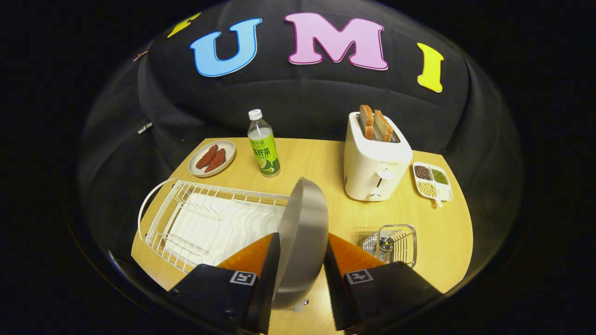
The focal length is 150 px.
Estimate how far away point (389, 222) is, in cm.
29.5
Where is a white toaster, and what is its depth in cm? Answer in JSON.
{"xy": [375, 160], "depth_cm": 24.5}
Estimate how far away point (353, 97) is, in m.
0.455
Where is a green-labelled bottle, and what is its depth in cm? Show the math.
Position in the image: (264, 144)
Endpoints: (251, 146), (274, 139)
Apparent size = √((274 - 251)² + (146 - 139)²) = 24 px
Real size ≈ 5.7 cm
Depth = focal length · real size / apparent size = 150 · 5.7 / 24 = 35.6 cm
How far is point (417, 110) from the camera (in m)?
0.443
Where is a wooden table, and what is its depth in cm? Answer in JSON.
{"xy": [326, 158], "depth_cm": 47.9}
